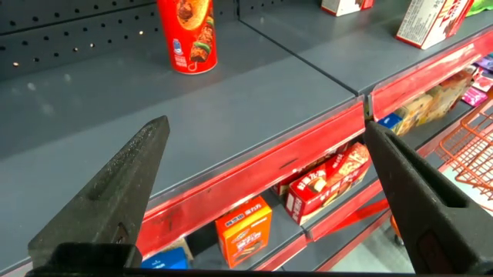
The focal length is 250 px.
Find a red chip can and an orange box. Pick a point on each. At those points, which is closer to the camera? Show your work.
Red chip can: pixel (187, 15), depth ≈ 29.3 cm
Orange box: pixel (243, 225), depth ≈ 47.1 cm
Compare the depths: 29.3 < 47.1
Closer to the camera: red chip can
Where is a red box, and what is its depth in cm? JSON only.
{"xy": [334, 176], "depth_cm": 62.1}
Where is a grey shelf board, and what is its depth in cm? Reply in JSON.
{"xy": [75, 107], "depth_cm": 30.9}
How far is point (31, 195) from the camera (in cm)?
22.6
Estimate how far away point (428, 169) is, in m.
0.090
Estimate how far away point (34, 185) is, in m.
0.234
